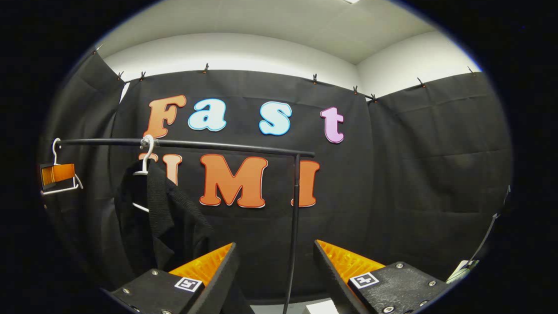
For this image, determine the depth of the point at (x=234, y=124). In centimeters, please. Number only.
95.8

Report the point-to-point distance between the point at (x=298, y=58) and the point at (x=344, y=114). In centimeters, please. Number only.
100.5

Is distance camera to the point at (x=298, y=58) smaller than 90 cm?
No

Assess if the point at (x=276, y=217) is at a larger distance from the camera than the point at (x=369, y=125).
No

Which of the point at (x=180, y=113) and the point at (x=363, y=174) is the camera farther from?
point at (x=363, y=174)

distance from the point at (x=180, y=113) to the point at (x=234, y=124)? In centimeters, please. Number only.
40.3

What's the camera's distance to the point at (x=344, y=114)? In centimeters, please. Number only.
116.9

